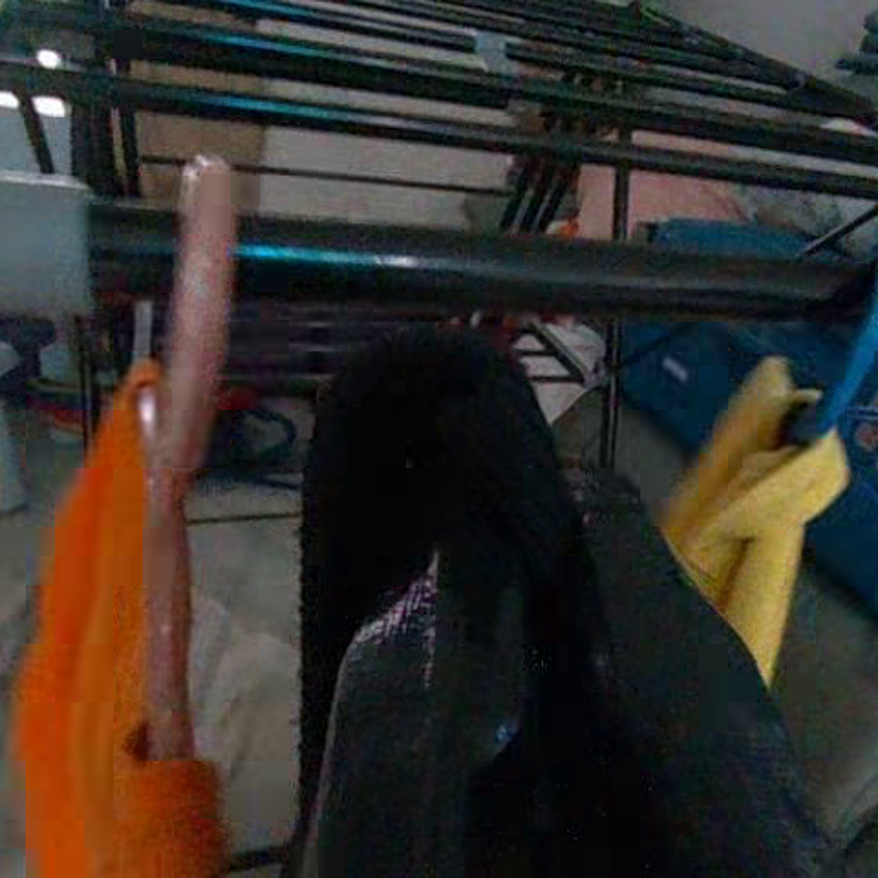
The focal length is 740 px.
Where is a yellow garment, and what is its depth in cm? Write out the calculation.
Location: (734, 520)
Edge pixels: (680, 485), (803, 532)
Apparent size = √((803 - 680)² + (532 - 485)²) = 132 px
Real size ≈ 4.2 cm
Distance = focal length × real size / apparent size = 740 × 4.2 / 132 = 23.5 cm
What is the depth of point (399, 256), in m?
0.14
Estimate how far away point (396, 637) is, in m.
0.06
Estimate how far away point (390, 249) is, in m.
0.14
